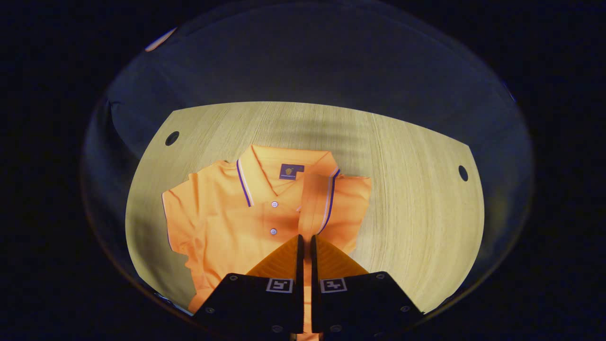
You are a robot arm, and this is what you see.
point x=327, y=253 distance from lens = 10.9 centimeters
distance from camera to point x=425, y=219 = 21.5 centimeters
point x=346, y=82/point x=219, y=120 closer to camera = Point x=346, y=82
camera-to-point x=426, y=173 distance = 26.2 centimeters
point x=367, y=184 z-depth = 24.0 centimeters
